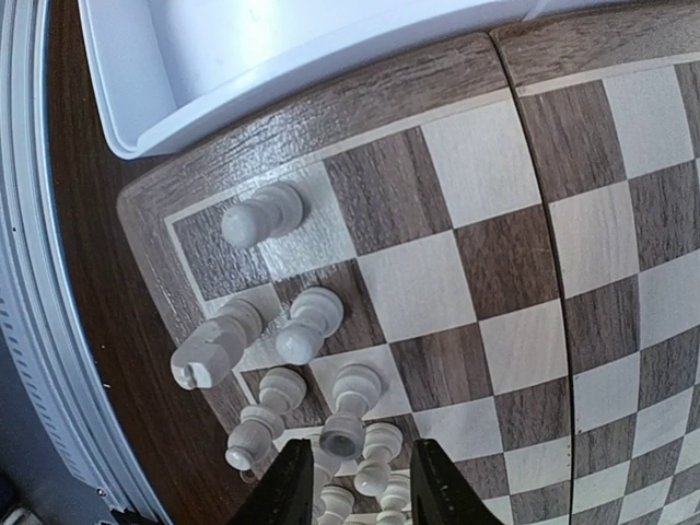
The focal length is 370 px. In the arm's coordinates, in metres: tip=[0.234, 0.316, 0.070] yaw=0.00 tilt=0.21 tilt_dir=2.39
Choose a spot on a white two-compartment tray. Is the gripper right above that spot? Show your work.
White two-compartment tray: pixel (181, 68)
Where the gripper would land: (364, 447)
Offset right in the picture ≈ -0.078 m
Offset up in the picture ≈ 0.120 m
Picture right, in the arm's axes = (cos(yaw), sin(yaw)) = (cos(0.00), sin(0.00)) = (1.000, 0.000)
Picture up, in the arm's axes = (-sin(yaw), cos(yaw)) = (0.000, 1.000)
Move = offset right * picture right + offset up * picture up = -0.078 * (1.000, 0.000) + 0.120 * (0.000, 1.000) = (-0.078, 0.120) m
Goal = tip + move = (0.234, 0.316) + (-0.078, 0.120) = (0.156, 0.436) m
Length of the move = sqrt((-0.078)^2 + 0.120^2) = 0.143 m
Lined up (within 0.02 m)? 0.143 >= 0.02, so no
